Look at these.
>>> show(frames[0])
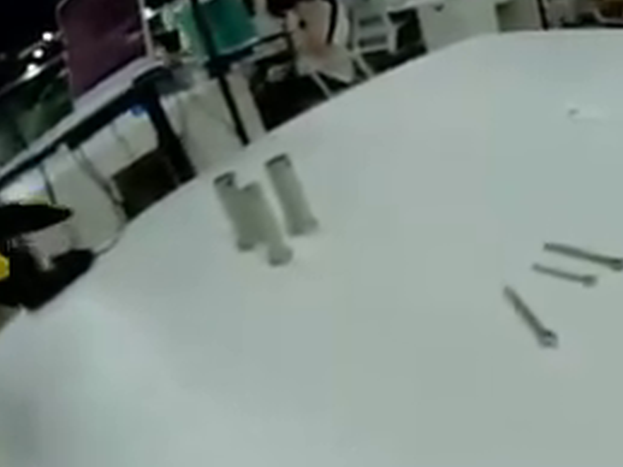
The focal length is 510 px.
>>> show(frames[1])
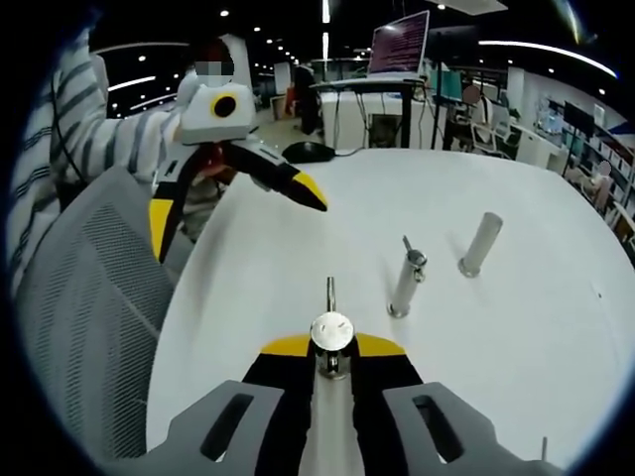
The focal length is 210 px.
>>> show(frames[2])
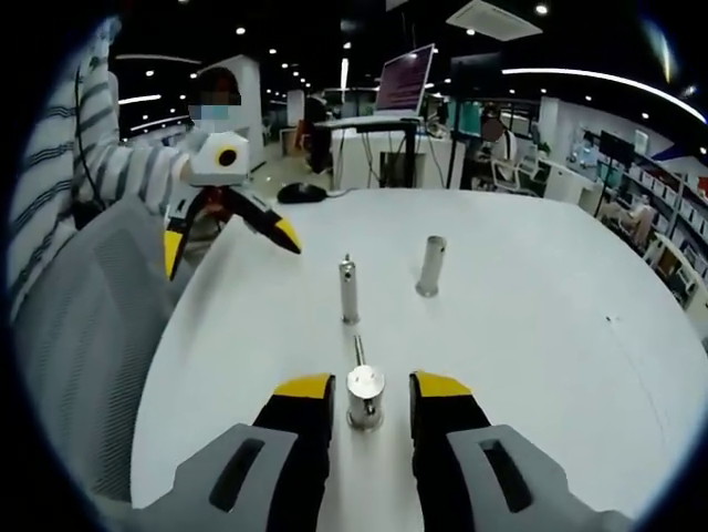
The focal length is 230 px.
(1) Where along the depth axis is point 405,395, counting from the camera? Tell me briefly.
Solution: Relative to the camera, point 405,395 sits at a depth of 16.3 cm.
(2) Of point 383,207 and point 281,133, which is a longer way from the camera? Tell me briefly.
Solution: Of the two, point 383,207 and point 281,133, the farther is point 281,133.
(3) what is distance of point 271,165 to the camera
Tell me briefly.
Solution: Point 271,165 lies at roughly 386.9 cm from the camera.
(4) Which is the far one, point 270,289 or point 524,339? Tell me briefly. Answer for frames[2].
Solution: Between point 270,289 and point 524,339, the object deeper in the scene is point 270,289.
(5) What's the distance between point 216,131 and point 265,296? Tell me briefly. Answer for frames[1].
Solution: The vector from point 216,131 to point 265,296 has a length of 16.9 cm.
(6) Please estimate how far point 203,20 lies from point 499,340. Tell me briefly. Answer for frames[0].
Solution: The actual distance between point 203,20 and point 499,340 is close to 201.5 cm.
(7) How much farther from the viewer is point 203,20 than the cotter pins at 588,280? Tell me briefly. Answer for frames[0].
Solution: Along the optical axis, point 203,20 is offset behind the cotter pins at 588,280 by 168.9 cm.
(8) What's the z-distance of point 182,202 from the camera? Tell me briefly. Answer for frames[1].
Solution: The z-distance from the camera to point 182,202 is 14.1 cm.
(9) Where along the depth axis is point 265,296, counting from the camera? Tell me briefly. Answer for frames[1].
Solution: Point 265,296 is at a depth of 17.8 cm.
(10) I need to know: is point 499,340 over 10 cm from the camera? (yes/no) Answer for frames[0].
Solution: Yes
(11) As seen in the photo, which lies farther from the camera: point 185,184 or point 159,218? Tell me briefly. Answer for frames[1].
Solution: Of point 185,184 and point 159,218, the one farther from the camera is point 185,184.
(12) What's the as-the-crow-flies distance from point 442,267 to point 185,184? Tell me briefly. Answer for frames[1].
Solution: The direct distance between point 442,267 and point 185,184 works out to 25.3 cm.
